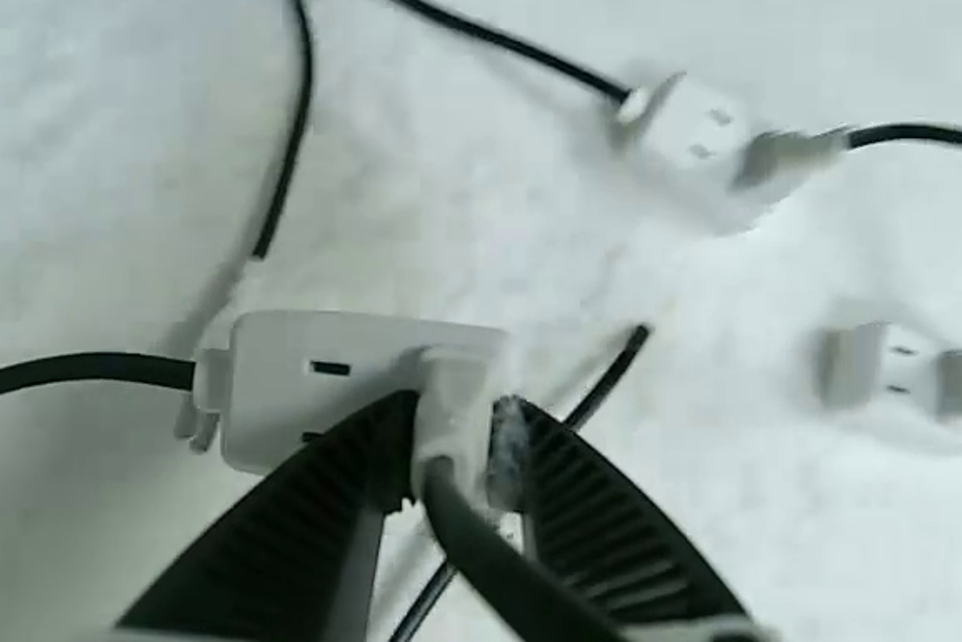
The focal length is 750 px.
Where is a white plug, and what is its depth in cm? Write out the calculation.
Pixel: (731, 167)
Endpoints: (617, 120), (796, 185)
Apparent size = √((796 - 617)² + (185 - 120)²) = 190 px
Actual size ≈ 5.5 cm
Depth = focal length · actual size / apparent size = 750 · 5.5 / 190 = 21.7 cm
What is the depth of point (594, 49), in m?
0.245
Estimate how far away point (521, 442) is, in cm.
12.1
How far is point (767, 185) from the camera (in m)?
0.208
